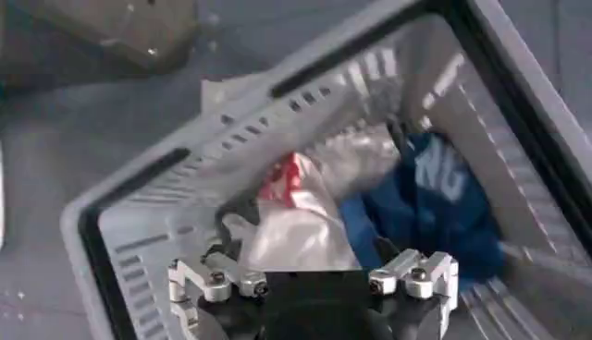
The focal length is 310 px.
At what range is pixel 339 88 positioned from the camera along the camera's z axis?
0.28 m

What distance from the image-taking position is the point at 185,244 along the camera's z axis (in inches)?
15.57

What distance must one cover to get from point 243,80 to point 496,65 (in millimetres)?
365

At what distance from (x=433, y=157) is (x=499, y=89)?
0.367 feet

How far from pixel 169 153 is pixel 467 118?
27.1 centimetres

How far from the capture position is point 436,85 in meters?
0.29

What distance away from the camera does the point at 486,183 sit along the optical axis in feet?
0.97

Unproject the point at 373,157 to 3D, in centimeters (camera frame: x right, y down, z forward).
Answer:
(10.2, -1.6, 39.1)

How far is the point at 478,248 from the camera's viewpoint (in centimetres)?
32.0

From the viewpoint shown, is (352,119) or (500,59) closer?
(500,59)

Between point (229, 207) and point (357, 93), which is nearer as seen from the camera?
point (357, 93)

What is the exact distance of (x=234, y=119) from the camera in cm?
27.2

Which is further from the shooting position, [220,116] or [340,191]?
[340,191]

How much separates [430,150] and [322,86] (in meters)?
0.14

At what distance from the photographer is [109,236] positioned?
314 mm

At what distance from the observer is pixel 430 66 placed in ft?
0.90

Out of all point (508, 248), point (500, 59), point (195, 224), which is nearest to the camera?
point (500, 59)

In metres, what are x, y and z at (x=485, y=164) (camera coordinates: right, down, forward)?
(0.176, -0.005, 0.279)

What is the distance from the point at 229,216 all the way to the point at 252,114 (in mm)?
224

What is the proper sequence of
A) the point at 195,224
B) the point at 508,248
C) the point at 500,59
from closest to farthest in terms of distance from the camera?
the point at 500,59, the point at 508,248, the point at 195,224

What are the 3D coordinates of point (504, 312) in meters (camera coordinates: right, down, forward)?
(0.223, 0.151, 0.321)

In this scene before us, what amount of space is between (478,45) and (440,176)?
5.58 inches

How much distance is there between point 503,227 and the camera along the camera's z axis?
12.11 inches
